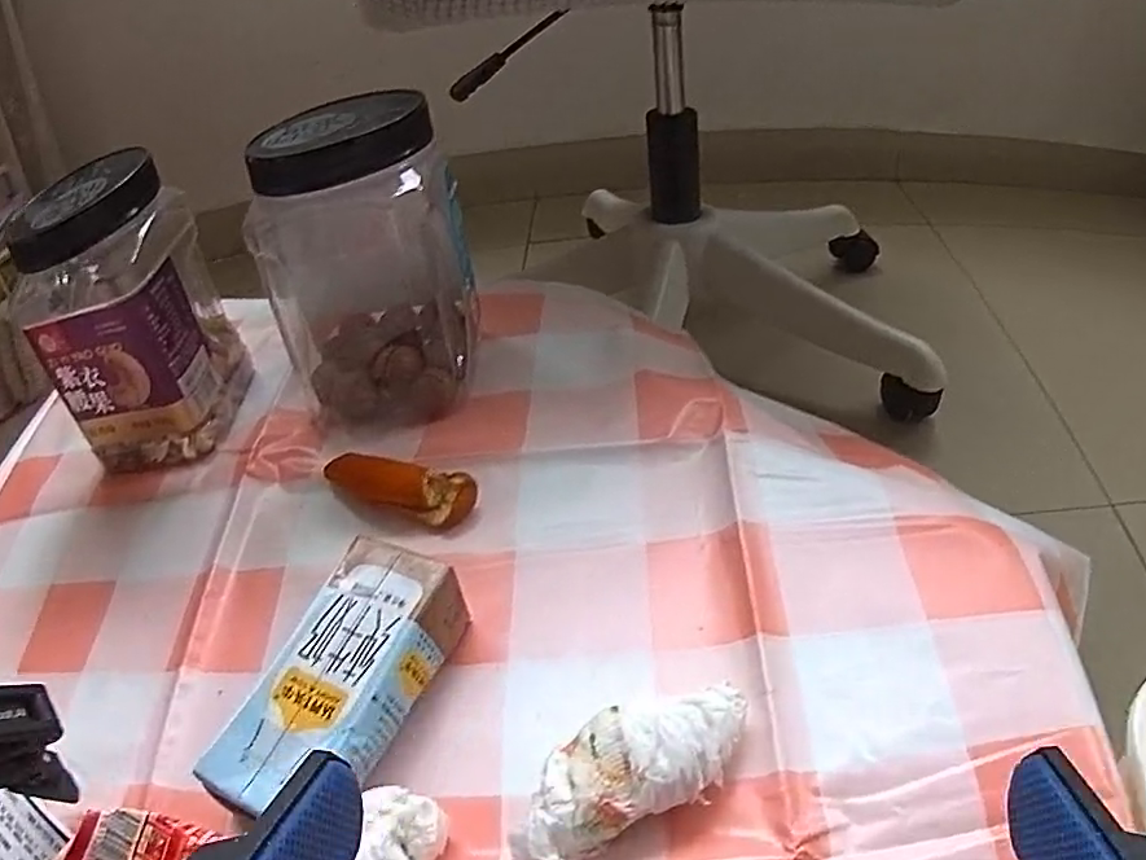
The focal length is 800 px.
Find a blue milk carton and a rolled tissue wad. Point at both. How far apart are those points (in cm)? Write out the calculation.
Blue milk carton: pixel (339, 689), depth ~ 26.0 cm
Rolled tissue wad: pixel (642, 773), depth ~ 24.3 cm
Offset across the image ~ 11.1 cm
Depth offset = 26.0 - 24.3 = 1.7 cm
Distance = sqrt(offset across the image**2 + depth offset**2) = sqrt(11.1**2 + 1.7**2) = 11.2 cm
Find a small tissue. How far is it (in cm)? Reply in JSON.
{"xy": [390, 858], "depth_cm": 20.5}
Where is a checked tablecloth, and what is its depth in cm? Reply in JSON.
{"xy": [819, 599], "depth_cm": 31.8}
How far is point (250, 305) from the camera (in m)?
0.494
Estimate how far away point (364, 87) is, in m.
1.012
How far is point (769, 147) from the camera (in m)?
1.169
